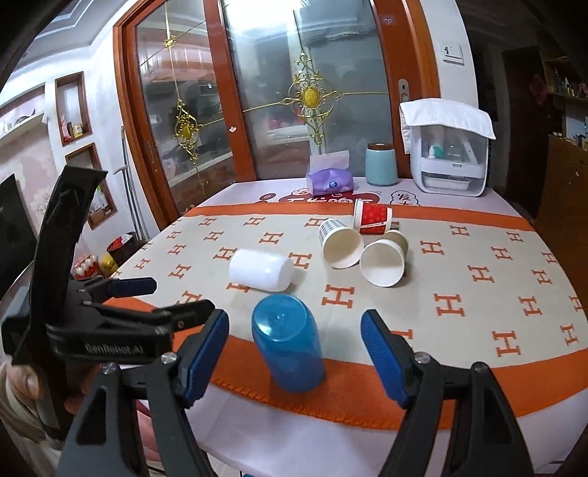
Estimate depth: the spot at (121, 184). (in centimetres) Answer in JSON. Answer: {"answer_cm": 127.2}
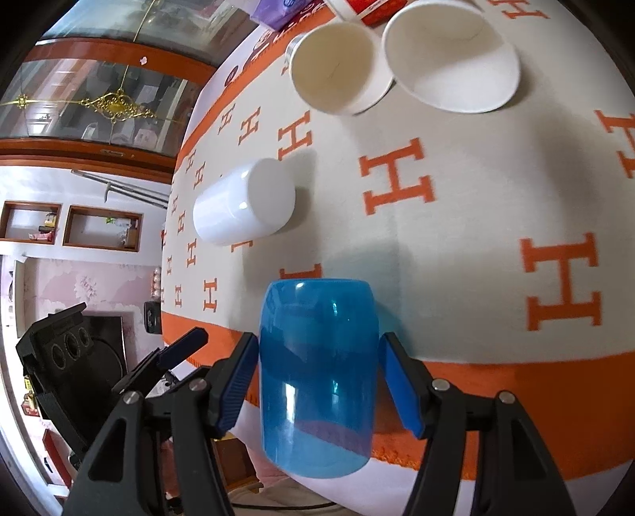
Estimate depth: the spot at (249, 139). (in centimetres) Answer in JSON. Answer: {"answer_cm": 26.4}
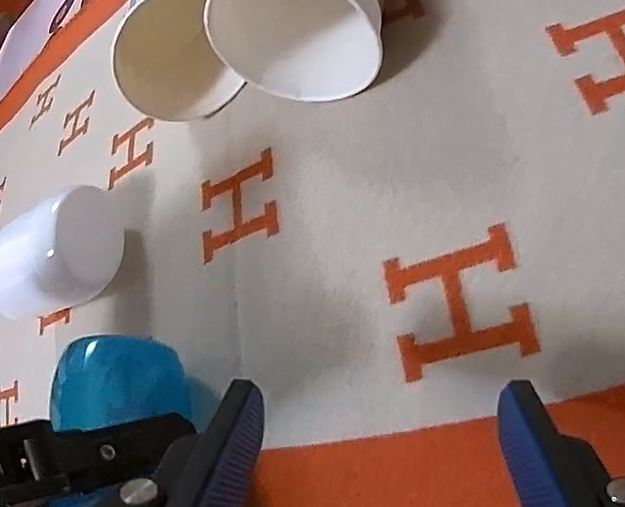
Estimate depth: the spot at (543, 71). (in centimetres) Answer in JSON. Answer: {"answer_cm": 16.4}
